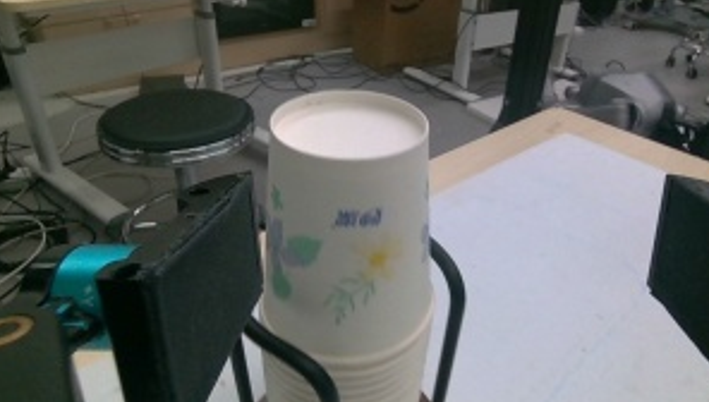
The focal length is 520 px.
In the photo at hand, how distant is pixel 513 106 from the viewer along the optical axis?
57.42 inches

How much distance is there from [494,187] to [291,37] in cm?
246.2

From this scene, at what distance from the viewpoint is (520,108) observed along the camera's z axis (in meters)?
1.448

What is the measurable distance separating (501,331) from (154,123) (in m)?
0.974

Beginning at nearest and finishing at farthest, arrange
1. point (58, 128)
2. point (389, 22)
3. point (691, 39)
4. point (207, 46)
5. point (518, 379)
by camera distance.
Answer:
point (518, 379) → point (207, 46) → point (58, 128) → point (389, 22) → point (691, 39)

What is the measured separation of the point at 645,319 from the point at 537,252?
0.325 feet

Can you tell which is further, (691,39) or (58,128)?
(691,39)

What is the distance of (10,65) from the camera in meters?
1.470

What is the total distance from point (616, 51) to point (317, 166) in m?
3.631

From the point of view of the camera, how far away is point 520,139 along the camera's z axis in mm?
653

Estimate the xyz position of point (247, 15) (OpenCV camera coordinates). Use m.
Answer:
(-0.516, -0.914, 2.605)

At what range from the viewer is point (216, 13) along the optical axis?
2507mm

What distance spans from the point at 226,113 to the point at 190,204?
114.3cm

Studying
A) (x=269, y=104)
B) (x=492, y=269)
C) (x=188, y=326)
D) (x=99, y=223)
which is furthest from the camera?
(x=269, y=104)

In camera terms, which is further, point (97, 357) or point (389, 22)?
point (389, 22)

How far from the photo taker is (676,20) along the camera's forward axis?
367.4cm

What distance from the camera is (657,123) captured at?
1854 millimetres

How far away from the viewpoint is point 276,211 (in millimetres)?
175

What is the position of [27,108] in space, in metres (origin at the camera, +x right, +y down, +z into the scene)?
(-0.905, -0.258, 1.536)

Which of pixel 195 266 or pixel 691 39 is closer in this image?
pixel 195 266

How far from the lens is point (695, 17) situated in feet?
12.470

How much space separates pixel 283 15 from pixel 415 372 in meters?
2.736

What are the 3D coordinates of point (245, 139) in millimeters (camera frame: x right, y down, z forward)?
(-234, -134, 1164)
